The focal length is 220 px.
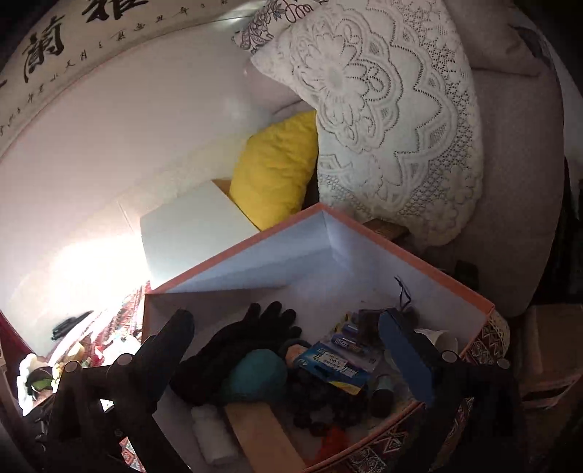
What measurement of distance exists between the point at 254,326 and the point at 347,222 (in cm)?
22.8

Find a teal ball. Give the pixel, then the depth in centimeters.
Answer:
[254, 374], 22.5 centimeters

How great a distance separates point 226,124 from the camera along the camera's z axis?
768 mm

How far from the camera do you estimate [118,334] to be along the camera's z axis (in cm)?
47.5

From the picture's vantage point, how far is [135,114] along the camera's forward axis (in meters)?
0.584

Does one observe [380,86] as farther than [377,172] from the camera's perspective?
No

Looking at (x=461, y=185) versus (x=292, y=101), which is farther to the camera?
(x=292, y=101)

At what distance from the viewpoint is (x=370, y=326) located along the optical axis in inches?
11.20

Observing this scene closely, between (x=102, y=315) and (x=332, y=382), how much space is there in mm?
841

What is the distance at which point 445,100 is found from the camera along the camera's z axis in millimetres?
218

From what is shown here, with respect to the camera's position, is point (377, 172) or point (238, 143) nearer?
point (377, 172)

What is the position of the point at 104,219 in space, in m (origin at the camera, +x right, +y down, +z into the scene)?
(-0.716, -0.108, 0.657)

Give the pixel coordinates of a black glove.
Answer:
[237,342]

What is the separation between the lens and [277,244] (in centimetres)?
38.5

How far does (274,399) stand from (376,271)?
0.229m

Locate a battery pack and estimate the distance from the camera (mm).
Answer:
[335, 364], 239 mm

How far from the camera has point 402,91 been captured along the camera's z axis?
0.265 metres

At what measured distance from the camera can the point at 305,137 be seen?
54.3 cm

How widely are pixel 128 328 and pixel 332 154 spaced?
0.735 meters

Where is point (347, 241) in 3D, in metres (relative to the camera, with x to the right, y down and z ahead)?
(0.100, -0.010, 0.362)
